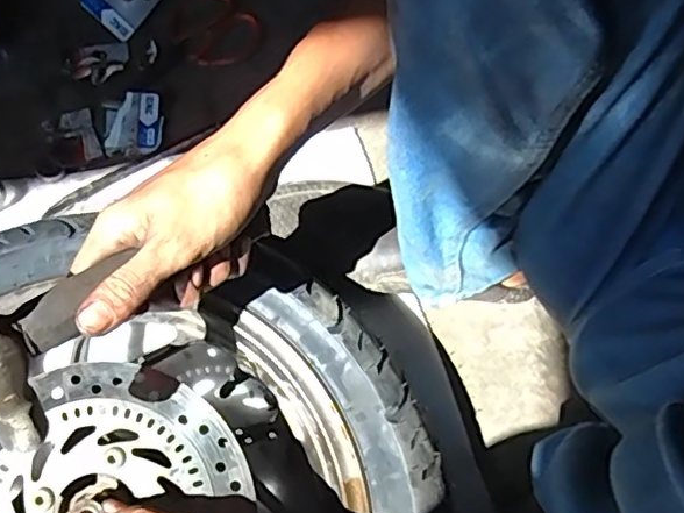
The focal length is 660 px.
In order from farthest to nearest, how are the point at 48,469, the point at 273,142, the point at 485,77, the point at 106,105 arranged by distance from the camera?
1. the point at 106,105
2. the point at 48,469
3. the point at 273,142
4. the point at 485,77

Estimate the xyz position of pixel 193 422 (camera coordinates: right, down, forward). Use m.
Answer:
(-0.105, 0.118, 0.453)

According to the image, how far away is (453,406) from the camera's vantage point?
61.6 cm

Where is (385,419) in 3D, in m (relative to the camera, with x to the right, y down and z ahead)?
(0.029, 0.119, 0.494)

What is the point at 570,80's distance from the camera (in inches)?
12.49

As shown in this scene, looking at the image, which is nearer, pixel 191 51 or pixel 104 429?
pixel 104 429

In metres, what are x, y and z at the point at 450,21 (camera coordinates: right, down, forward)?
(0.043, -0.099, 0.302)

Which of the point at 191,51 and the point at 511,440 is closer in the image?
the point at 511,440

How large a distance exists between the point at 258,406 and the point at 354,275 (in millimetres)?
143

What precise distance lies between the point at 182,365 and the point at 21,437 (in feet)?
0.804

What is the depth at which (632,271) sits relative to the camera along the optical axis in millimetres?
469

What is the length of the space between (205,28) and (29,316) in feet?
1.696

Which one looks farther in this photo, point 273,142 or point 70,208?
point 70,208

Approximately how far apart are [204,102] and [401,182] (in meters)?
0.346

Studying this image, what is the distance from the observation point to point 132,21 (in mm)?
729

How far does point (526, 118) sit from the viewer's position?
34.4 cm

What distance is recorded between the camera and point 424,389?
24.51 inches

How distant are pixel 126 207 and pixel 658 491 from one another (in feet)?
0.879

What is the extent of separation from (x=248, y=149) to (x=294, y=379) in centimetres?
21.7

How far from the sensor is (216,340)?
0.524 metres

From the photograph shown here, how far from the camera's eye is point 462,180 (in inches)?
16.66

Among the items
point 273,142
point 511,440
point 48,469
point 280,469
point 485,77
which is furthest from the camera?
point 511,440

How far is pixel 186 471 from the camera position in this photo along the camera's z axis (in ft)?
1.434
